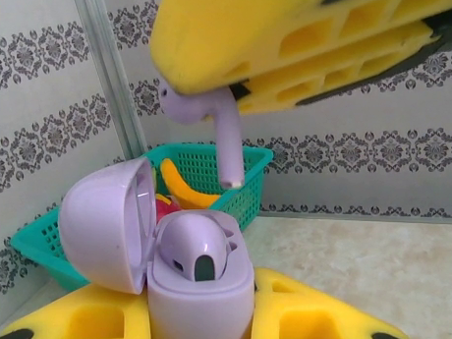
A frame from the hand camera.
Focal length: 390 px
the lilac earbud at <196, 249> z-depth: 2.7 inches.
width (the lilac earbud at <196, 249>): 0.5 inches.
